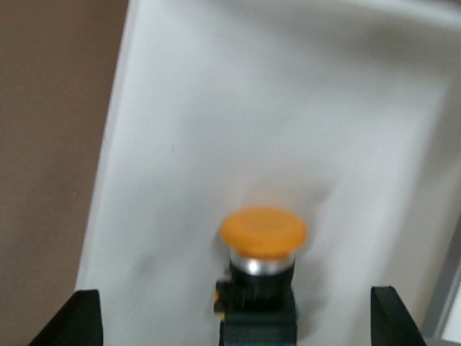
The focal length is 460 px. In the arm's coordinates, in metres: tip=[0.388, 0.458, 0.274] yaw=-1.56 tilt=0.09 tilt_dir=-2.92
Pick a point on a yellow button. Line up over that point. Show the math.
Yellow button: at (268, 234)
Going straight down, the gripper lands at: (241, 223)
Gap right in the picture ~ 0.013 m
Gap up in the picture ~ -0.003 m
Picture right, in the arm's axes = (cos(yaw), sin(yaw)) = (cos(-1.56), sin(-1.56)) = (0.011, -1.000)
Picture up, in the arm's axes = (-sin(yaw), cos(yaw)) = (1.000, 0.011)
Move = gap right * picture right + gap up * picture up = 0.013 * (0.011, -1.000) + (-0.003) * (1.000, 0.011) = (-0.003, -0.013) m
Goal = tip + move = (0.388, 0.458) + (-0.003, -0.013) = (0.385, 0.445) m
Distance to move = sqrt((-0.003)**2 + (-0.013)**2) = 0.013 m
Lined up before moving (within 0.02 m)? 0.013 < 0.02, so yes
